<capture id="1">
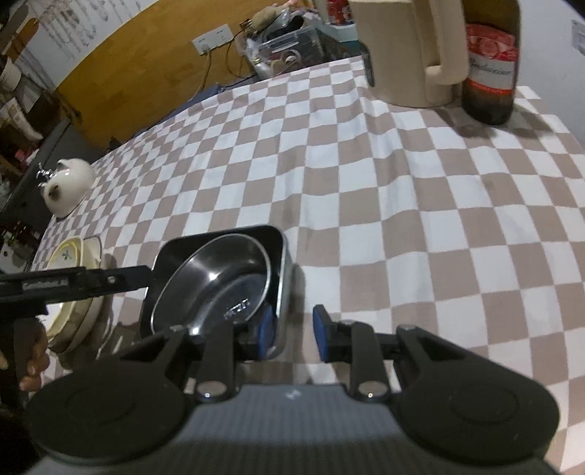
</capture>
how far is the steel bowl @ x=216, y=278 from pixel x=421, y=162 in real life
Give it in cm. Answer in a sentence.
They're about 22.7 cm apart.
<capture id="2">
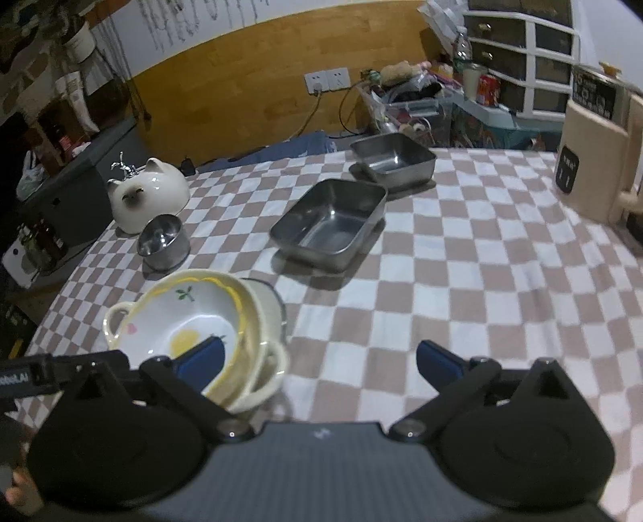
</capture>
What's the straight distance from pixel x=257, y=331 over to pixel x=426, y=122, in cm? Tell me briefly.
About 84.5 cm.
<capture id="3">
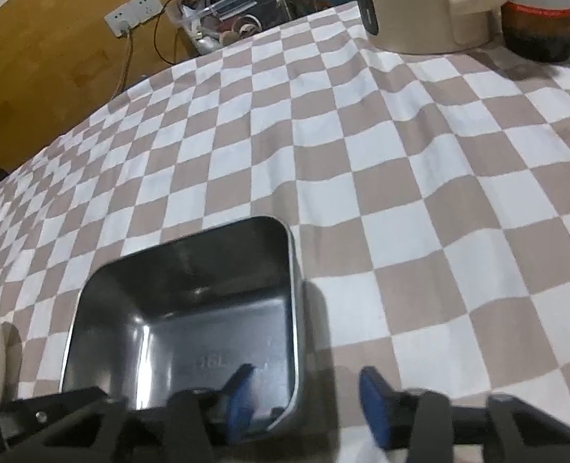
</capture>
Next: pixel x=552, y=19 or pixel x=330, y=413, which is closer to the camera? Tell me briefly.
Should be pixel x=330, y=413.
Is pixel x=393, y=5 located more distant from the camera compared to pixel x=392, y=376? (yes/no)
Yes
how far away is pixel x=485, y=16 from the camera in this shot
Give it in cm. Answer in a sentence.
That's 28.5 cm.
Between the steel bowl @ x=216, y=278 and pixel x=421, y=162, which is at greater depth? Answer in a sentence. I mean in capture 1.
It's pixel x=421, y=162.
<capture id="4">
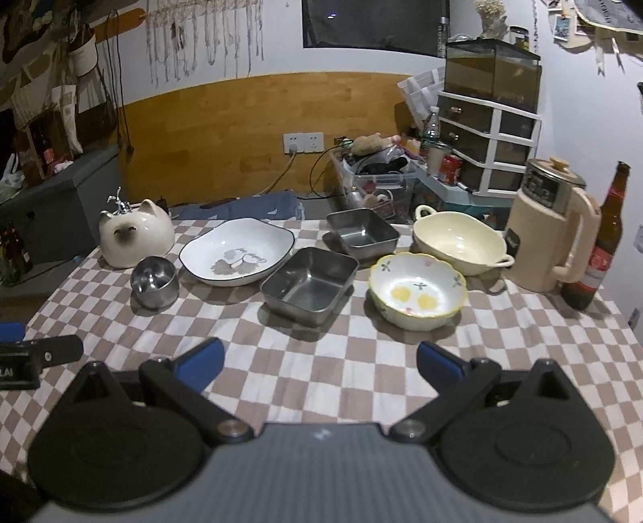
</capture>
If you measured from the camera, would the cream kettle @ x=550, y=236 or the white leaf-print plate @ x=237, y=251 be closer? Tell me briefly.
The cream kettle.
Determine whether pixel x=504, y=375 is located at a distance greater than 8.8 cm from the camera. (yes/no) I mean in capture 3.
Yes
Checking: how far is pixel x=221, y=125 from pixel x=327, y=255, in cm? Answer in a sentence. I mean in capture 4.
I'd say 97.1 cm.
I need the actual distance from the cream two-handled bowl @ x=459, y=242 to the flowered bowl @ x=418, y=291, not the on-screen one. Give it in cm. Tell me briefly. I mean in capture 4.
Close to 18.4 cm.
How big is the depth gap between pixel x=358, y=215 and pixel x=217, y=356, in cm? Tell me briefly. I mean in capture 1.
Roughly 17.3 cm farther from the camera.
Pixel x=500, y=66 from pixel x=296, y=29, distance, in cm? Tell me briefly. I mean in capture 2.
Around 74.4 cm.
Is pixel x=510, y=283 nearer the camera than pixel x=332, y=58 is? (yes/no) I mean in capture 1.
Yes
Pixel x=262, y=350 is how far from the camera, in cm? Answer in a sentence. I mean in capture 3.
I'd say 19.8 cm.
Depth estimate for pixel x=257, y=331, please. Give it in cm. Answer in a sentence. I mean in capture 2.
It's about 22.8 cm away.
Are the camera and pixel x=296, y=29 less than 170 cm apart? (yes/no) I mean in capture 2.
Yes
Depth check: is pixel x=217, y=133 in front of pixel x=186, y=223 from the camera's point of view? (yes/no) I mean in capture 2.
No
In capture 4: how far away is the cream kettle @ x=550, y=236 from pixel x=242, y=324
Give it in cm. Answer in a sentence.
I get 50.8 cm.
